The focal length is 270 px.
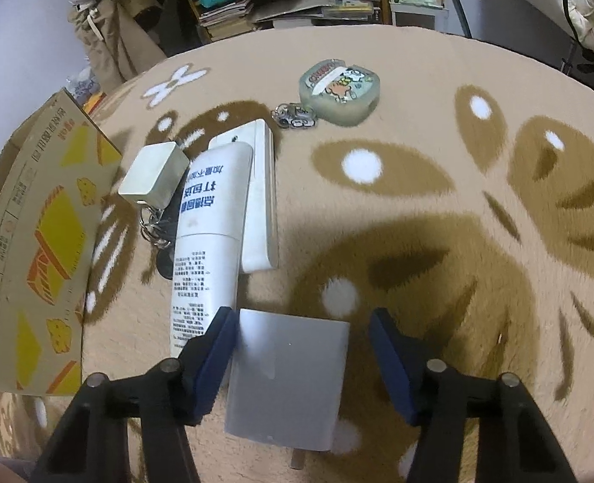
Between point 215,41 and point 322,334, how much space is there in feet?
3.626

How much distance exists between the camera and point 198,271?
12.8cm

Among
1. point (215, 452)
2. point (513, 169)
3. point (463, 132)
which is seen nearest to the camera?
point (215, 452)

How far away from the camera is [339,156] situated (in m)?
0.170

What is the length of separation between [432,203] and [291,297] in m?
0.098

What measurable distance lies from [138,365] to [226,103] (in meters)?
0.228

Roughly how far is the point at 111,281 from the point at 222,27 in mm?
992

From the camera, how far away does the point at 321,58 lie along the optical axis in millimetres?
227

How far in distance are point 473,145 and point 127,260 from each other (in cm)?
26.9

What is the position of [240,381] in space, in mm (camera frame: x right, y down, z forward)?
(-25, 60, 103)

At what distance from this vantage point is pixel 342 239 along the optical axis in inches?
5.80

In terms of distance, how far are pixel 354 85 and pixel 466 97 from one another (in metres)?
0.104

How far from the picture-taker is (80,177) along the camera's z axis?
17.5 centimetres

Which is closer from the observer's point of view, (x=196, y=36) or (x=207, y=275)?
(x=207, y=275)

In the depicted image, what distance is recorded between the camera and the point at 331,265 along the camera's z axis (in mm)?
143

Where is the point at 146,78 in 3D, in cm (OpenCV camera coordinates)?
(-25.3, -27.2, 33.6)

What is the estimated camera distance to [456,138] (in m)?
0.156

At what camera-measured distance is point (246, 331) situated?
0.365 feet

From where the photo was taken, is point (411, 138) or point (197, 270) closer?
point (197, 270)

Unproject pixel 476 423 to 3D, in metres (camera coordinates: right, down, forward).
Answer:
(0.091, 0.093, 0.091)

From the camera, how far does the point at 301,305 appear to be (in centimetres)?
13.8

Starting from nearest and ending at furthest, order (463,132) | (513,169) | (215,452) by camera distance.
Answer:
1. (215,452)
2. (513,169)
3. (463,132)
